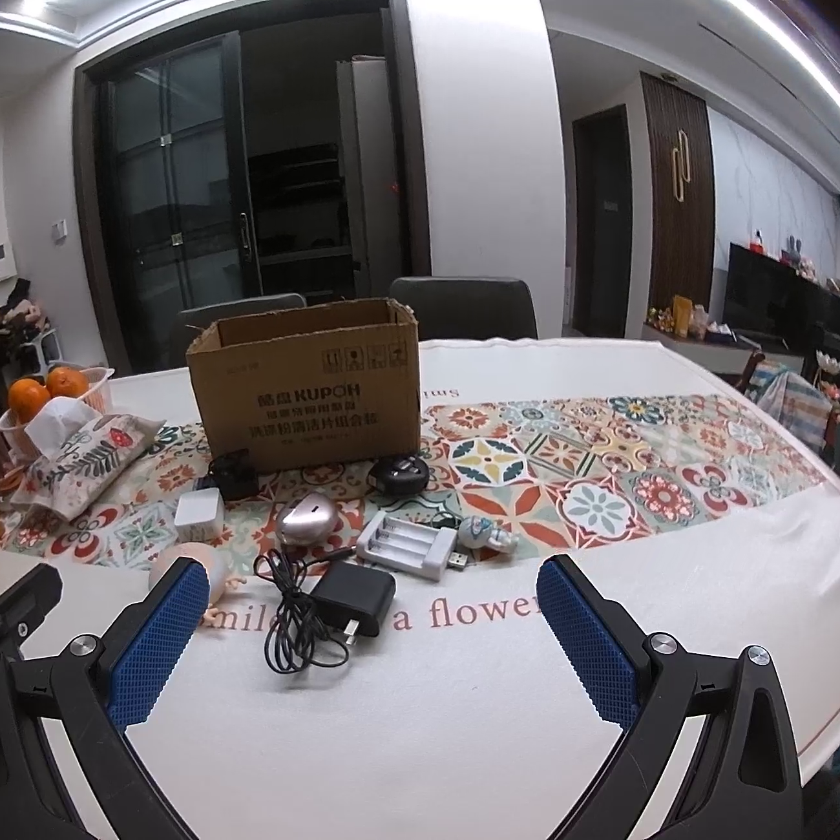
When resizing the outline of the open cardboard box at (308, 400) to match the silver mouse, would a scale factor above 1 be an error?
Answer: yes
For an observer opposite the camera and looking at it, does the white battery charger appear to the right of the white cube at (198, 514)?
Answer: no
Photographed from the same distance, which would take up fewer pixels in the image, the open cardboard box at (308, 400) or the white battery charger?
Answer: the white battery charger
Which way, left or right, would the white battery charger travel in the picture if someone kicked it straight at the white cube at (198, 514)?
Answer: left
